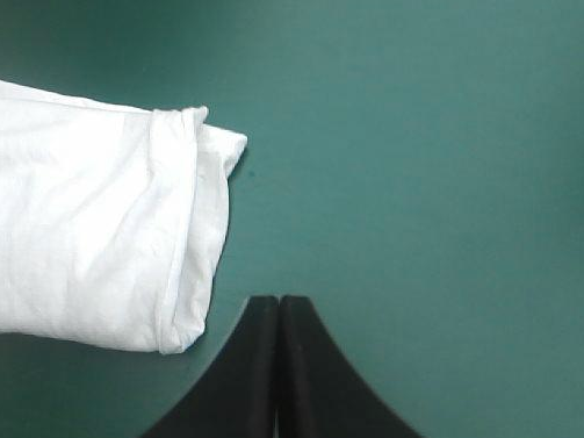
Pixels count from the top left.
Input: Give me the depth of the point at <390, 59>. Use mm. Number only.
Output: 388
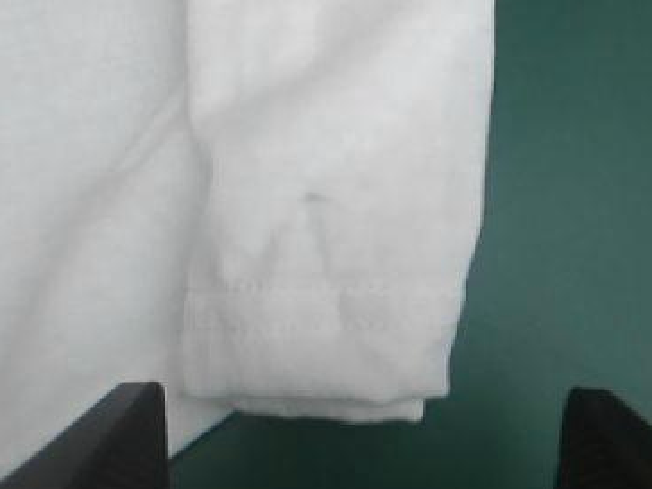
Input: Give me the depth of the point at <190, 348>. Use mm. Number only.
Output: 168
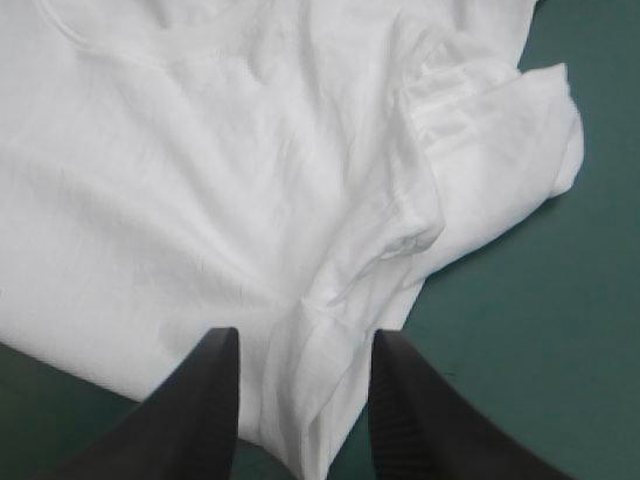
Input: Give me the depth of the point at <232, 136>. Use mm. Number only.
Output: 315
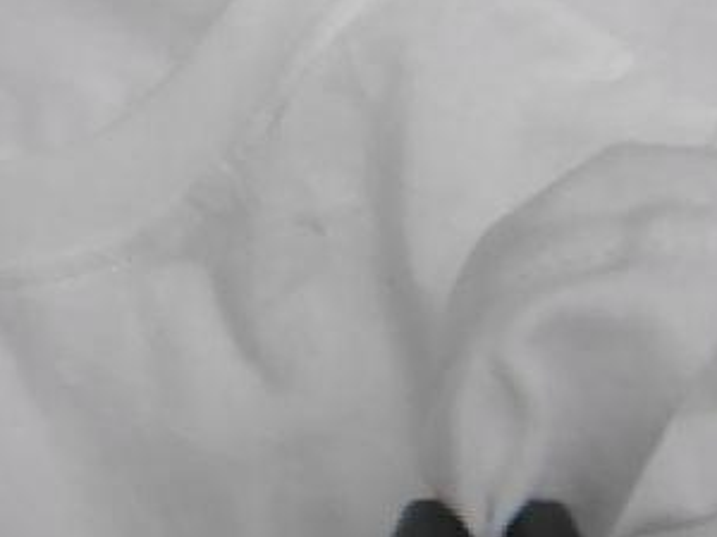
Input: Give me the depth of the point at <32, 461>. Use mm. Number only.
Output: 215
